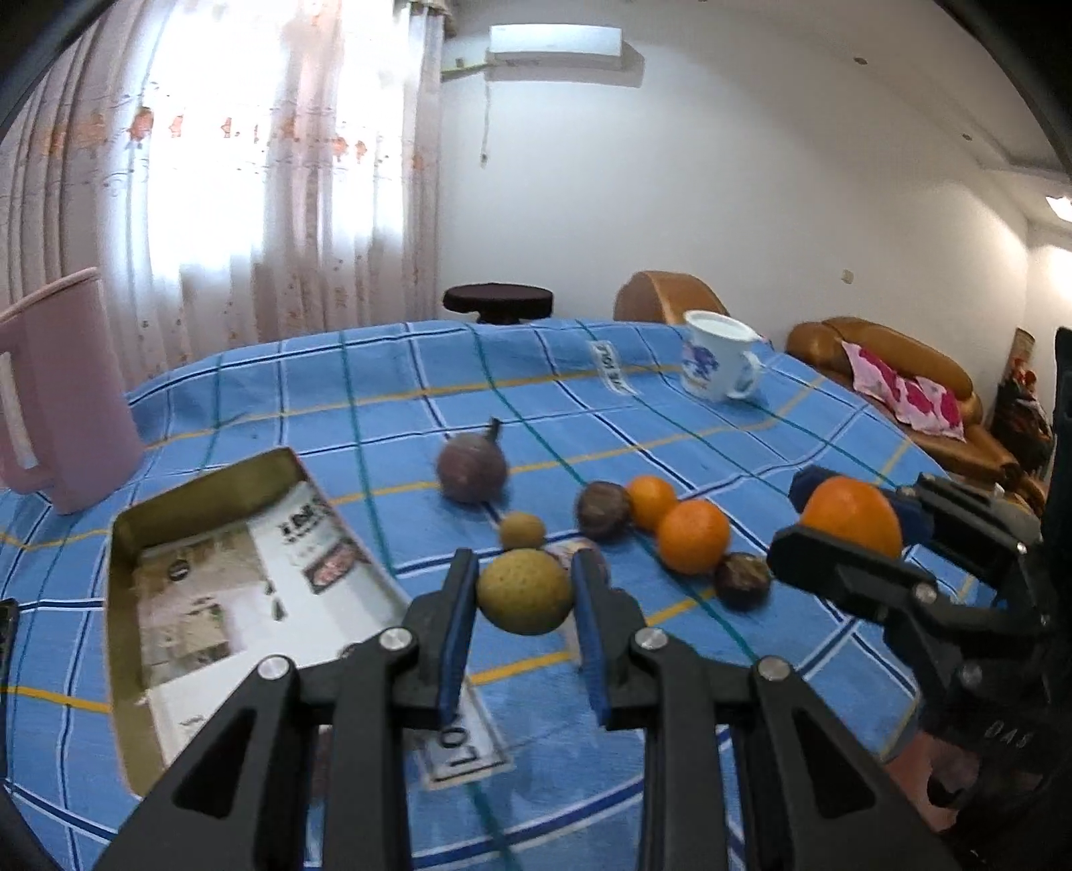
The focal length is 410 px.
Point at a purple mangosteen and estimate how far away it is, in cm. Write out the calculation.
Pixel: (470, 467)
Edge pixels: (465, 432), (479, 507)
Span in pixels = √((479 − 465)² + (507 − 432)²) = 76 px
True span ≈ 5.1 cm
Depth = focal length × true span / span in pixels = 410 × 5.1 / 76 = 27.5 cm
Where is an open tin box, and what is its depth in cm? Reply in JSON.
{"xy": [227, 590], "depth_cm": 18.8}
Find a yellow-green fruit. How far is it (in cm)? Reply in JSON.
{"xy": [524, 590], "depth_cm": 10.2}
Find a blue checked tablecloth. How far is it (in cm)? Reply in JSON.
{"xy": [810, 639], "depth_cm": 18.1}
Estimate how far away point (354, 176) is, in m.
1.381
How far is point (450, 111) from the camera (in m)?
1.875
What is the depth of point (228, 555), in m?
0.210
